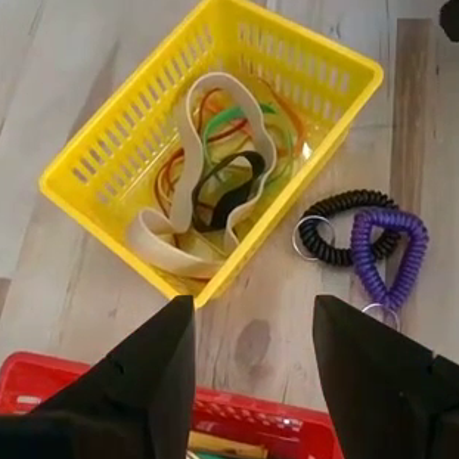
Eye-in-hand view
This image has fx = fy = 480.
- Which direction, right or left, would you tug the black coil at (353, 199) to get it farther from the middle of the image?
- right
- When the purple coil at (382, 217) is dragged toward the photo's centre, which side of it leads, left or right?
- left
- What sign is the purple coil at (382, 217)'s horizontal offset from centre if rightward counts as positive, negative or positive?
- positive
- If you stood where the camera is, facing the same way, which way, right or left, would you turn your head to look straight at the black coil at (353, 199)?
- right
